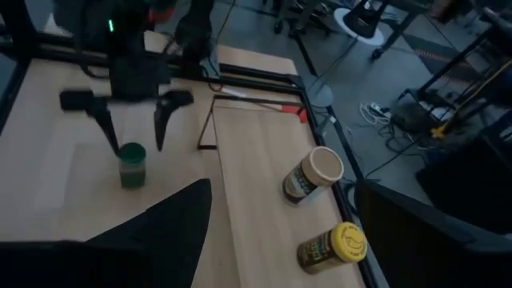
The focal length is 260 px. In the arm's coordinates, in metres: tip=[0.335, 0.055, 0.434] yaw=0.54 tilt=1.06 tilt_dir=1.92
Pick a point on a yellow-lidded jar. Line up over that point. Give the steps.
Yellow-lidded jar: pixel (333, 247)
Where the gripper would land: below the picture
Gap right in the picture ~ 0.163 m
Gap up in the picture ~ 0.052 m
Picture right, in the arm's axes = (cos(yaw), sin(yaw)) = (cos(0.54), sin(0.54)) = (0.858, 0.514)
Picture up, in the arm's axes = (-sin(yaw), cos(yaw)) = (-0.514, 0.858)
Move = gap right * picture right + gap up * picture up = 0.163 * (0.858, 0.514) + 0.052 * (-0.514, 0.858) = (0.113, 0.128) m
Goal = tip + move = (0.335, 0.055) + (0.113, 0.128) = (0.448, 0.183) m
Distance to move = sqrt(0.113**2 + 0.128**2) = 0.171 m
Lined up before the move (within 0.02 m)? 0.171 >= 0.02, so no
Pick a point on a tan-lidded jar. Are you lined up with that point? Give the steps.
Tan-lidded jar: pixel (312, 175)
Where the gripper would land: below the picture
Gap right in the picture ~ 0.140 m
Gap up in the picture ~ 0.150 m
Picture right, in the arm's axes = (cos(yaw), sin(yaw)) = (cos(0.54), sin(0.54)) = (0.858, 0.514)
Picture up, in the arm's axes = (-sin(yaw), cos(yaw)) = (-0.514, 0.858)
Move = gap right * picture right + gap up * picture up = 0.140 * (0.858, 0.514) + 0.150 * (-0.514, 0.858) = (0.043, 0.201) m
Goal = tip + move = (0.335, 0.055) + (0.043, 0.201) = (0.378, 0.256) m
Distance to move = sqrt(0.043**2 + 0.201**2) = 0.206 m
Lined up (within 0.02 m)? 0.206 >= 0.02, so no
